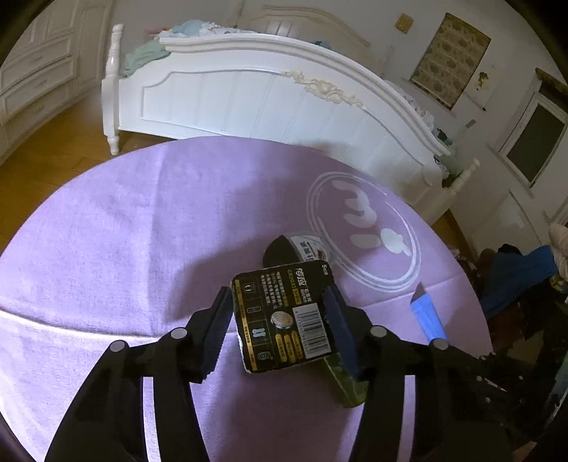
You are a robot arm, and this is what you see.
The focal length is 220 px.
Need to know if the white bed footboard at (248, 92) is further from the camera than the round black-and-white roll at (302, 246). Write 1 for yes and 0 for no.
1

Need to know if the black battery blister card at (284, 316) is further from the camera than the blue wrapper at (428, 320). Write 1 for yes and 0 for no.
0

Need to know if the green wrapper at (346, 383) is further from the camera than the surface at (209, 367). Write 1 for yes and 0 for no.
1

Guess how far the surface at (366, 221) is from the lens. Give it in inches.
About 8.9 in

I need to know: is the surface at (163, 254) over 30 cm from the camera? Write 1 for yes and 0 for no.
0

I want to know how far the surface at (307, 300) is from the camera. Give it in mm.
About 117 mm

